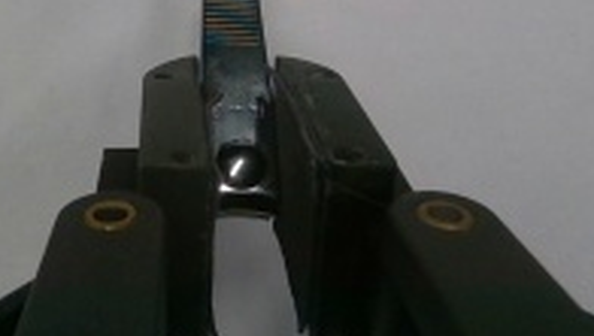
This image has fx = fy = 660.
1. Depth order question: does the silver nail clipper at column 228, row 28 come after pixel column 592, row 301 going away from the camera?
no
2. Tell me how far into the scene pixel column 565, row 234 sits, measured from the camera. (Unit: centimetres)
14 centimetres
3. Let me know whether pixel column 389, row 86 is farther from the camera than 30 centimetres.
no
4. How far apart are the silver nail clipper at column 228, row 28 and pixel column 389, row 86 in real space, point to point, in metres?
0.05 metres
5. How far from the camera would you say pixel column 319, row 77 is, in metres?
0.10 metres
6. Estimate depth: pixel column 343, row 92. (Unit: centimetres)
10 centimetres
